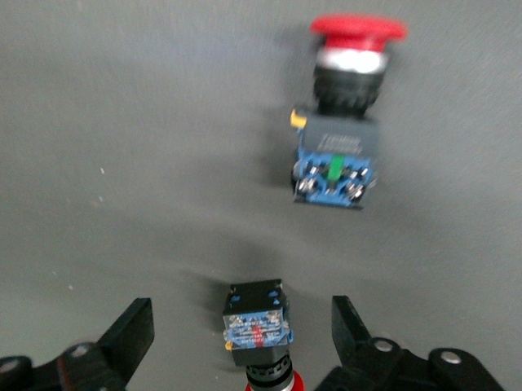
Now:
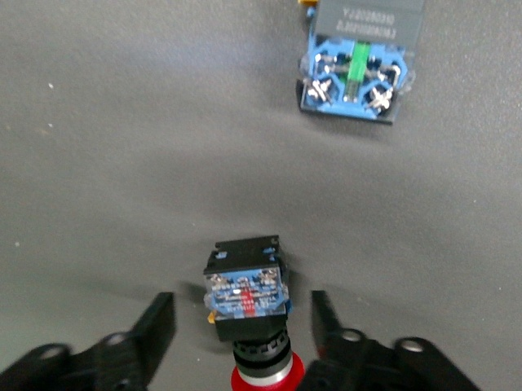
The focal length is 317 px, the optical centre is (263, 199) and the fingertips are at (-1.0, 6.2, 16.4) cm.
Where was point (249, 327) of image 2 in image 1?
[259, 355]
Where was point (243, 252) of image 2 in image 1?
[253, 295]
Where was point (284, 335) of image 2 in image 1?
[286, 359]
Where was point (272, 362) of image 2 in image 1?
[278, 382]
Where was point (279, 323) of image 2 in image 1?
[282, 351]
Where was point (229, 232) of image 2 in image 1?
[241, 277]
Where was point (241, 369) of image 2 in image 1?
[253, 387]
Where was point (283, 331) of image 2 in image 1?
[286, 357]
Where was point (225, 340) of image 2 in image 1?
[240, 365]
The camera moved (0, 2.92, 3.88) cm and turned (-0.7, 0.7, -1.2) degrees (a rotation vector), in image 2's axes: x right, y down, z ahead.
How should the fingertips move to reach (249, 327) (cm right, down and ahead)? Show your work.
In image 1: (259, 355)
Lens distortion: small
Without the rotation = (259, 355) rotated by (0.7, -0.7, 1.2) degrees = (252, 350)
Shift in y = 350 − 327 = 23 px
Pixels from centre = 350 − 199 = 151 px
Depth = (focal length × move down − pixels from centre × move ahead) / shift = (317 × 2.92 − 151 × 3.88) / 23 = (925.64 − 585.88) / 23 = 339.76 / 23 = 14.8 cm
Right of the camera = (x − centre x) × depth / focal length = (249 − 263) × 14.8 / 317 = -0.7 cm
Down from the camera = (y − centre y) × depth / focal length = (327 − 199) × 14.8 / 317 = 6.0 cm
Offset = (right, down, depth) − fingertips = (-0.7, 6.0, 14.8) − (-1.0, 6.2, 16.4) = (0.3, -0.2, -1.6) cm
If I closed now, would that point be between the fingertips? yes
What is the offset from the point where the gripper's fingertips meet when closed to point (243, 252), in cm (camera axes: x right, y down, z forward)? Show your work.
In image 1: (253, 295)
Lens distortion: small
Without the rotation = (253, 295) rotated by (0.7, -0.7, 1.2) degrees = (247, 291)
Shift in y = 291 − 252 = 39 px
Pixels from centre = 291 − 199 = 92 px
Depth = (focal length × move down − pixels from centre × move ahead) / shift = (317 × 2.92 − 92 × 3.88) / 39 = (925.64 − 356.96) / 39 = 568.68 / 39 = 14.6 cm
Right of the camera = (x − centre x) × depth / focal length = (243 − 263) × 14.6 / 317 = -0.9 cm
Down from the camera = (y − centre y) × depth / focal length = (252 − 199) × 14.6 / 317 = 2.4 cm
Offset = (right, down, depth) − fingertips = (-0.9, 2.4, 14.6) − (-1.0, 6.2, 16.4) = (0.1, -3.8, -1.8) cm
If I closed now, would that point be between the fingertips? no
